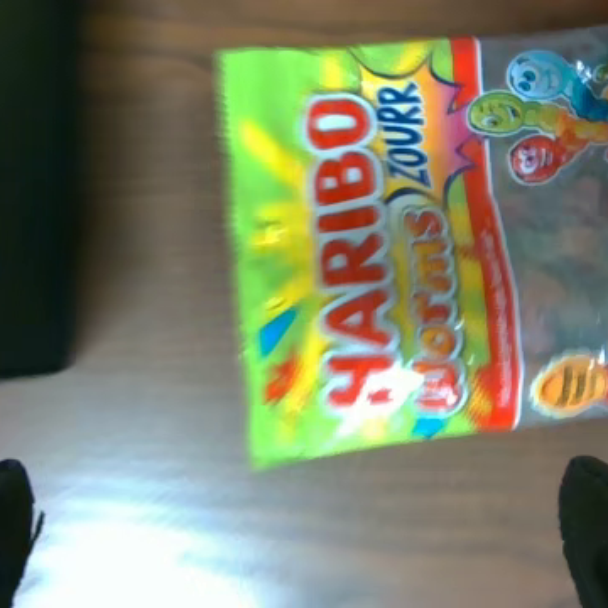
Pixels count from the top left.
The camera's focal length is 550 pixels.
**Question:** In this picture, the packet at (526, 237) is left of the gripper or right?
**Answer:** right

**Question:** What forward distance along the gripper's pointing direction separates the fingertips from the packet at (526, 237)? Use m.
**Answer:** 0.10

